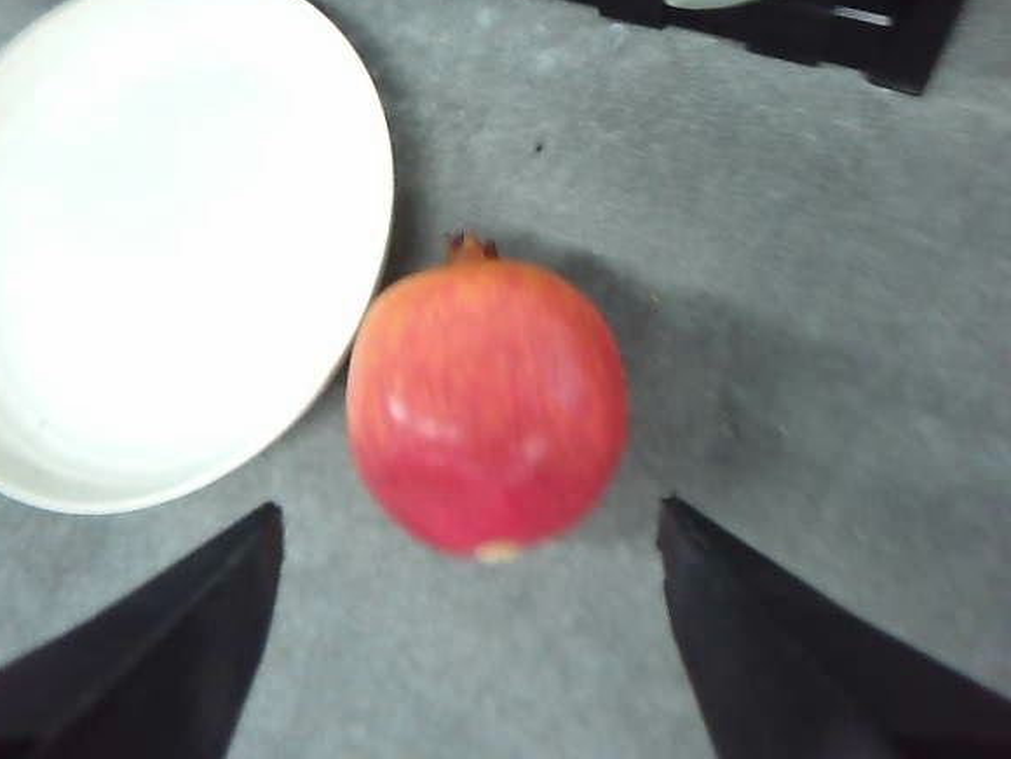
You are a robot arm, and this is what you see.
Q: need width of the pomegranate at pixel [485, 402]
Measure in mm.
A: 74
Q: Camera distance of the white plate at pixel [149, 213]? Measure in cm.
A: 30.8
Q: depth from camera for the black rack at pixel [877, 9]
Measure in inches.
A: 9.1
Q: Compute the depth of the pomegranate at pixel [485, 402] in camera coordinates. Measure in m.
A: 0.185
